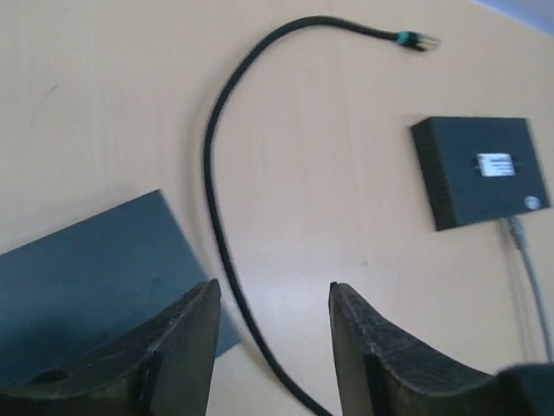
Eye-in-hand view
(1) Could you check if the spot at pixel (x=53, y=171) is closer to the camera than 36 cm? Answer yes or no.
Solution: yes
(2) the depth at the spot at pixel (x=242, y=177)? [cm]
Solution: Looks like 32 cm.
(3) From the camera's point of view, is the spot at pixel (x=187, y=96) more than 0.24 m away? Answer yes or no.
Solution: yes
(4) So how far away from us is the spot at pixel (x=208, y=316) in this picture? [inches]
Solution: Depth: 5 in.
